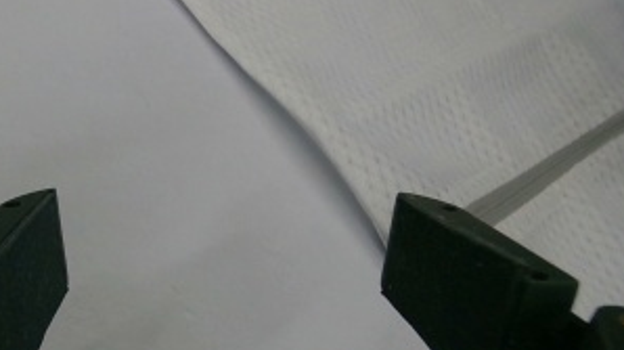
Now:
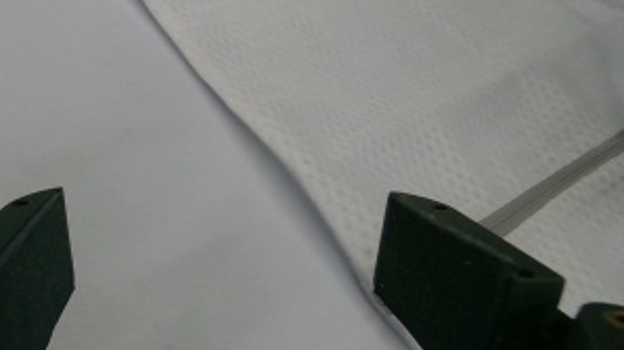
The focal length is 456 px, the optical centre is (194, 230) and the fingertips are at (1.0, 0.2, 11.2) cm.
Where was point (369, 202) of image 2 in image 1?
[391, 162]
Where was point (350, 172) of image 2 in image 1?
[370, 134]
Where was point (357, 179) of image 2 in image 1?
[377, 140]
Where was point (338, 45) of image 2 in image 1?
[354, 8]
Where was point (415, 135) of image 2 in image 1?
[435, 98]
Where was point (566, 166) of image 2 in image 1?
[591, 130]
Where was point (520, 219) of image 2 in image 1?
[545, 182]
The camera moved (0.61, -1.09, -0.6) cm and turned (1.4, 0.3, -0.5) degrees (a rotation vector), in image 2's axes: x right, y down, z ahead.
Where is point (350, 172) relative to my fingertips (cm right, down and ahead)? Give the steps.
Same point in image 1: (370, 134)
Lens distortion: small
Corrected for the turn = (370, 134) rotated by (-1.4, -0.3, 0.5) degrees = (367, 147)
Disparity in y = 147 - 172 = -25 px
Pixels from centre = 147 - 230 = -83 px
Depth = (focal length × move down - pixels from centre × move ahead) / disparity = (456 × (-1.09) - (-83) × (-0.6)) / (-25) = (-497.04 - 49.8) / (-25) = -546.84 / (-25) = 21.9 cm
Right of the camera = (x - centre x) × depth / focal length = (350 - 194) × 21.9 / 456 = 7.5 cm
Down from the camera = (y - centre y) × depth / focal length = (172 - 230) × 21.9 / 456 = -2.8 cm
Offset = (right, down, depth) - fingertips = (7.5, -2.8, 21.9) - (1.0, 0.2, 11.2) = (6.5, -3.0, 10.7) cm
Between the fingers? no
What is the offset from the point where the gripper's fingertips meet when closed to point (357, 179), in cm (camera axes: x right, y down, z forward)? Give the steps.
Same point in image 1: (377, 140)
Lens distortion: small
Corrected for the turn = (377, 140) rotated by (-1.4, -0.3, 0.5) degrees = (374, 153)
Disparity in y = 153 - 179 = -26 px
Pixels from centre = 153 - 230 = -77 px
Depth = (focal length × move down - pixels from centre × move ahead) / disparity = (456 × (-1.09) - (-77) × (-0.6)) / (-26) = (-497.04 - 46.2) / (-26) = -543.24 / (-26) = 20.9 cm
Right of the camera = (x - centre x) × depth / focal length = (357 - 194) × 20.9 / 456 = 7.5 cm
Down from the camera = (y - centre y) × depth / focal length = (179 - 230) × 20.9 / 456 = -2.3 cm
Offset = (right, down, depth) - fingertips = (7.5, -2.3, 20.9) - (1.0, 0.2, 11.2) = (6.5, -2.5, 9.7) cm
Between the fingers? no
